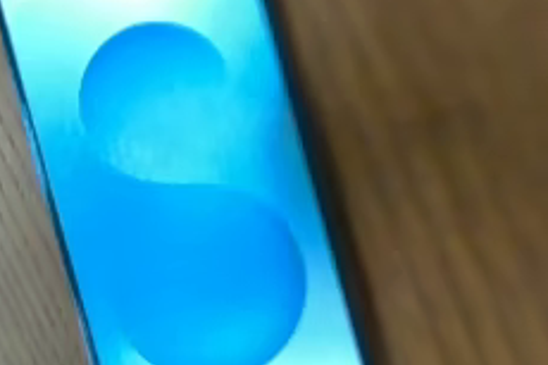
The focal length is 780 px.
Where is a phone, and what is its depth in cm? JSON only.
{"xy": [182, 192], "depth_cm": 22.1}
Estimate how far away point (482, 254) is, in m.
0.229
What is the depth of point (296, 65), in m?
0.230
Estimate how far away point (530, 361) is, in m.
0.228
